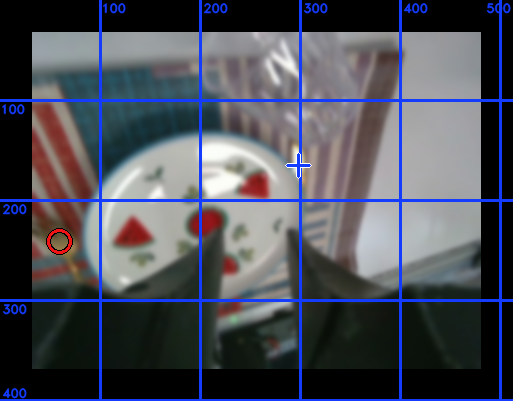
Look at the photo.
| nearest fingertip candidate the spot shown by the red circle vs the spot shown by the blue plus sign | the spot shown by the blue plus sign |
